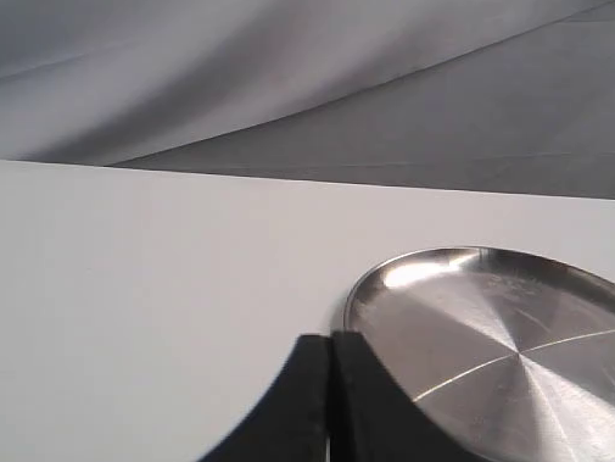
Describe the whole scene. A round, shiny metal plate or tray sits on a plain white surface, partly cut off by the right side of the photo. A blurry dark gripper shape pokes up from the bottom edge in front of it. Behind the white surface is a grey backdrop, with draped pale fabric across the upper left.
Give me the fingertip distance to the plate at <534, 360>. That's about 35.3 centimeters.
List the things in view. A round metal plate, a white tabletop, a dark gripper tip, and a grey fabric-like backdrop.
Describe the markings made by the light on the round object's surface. Bright streaks radiating from its center
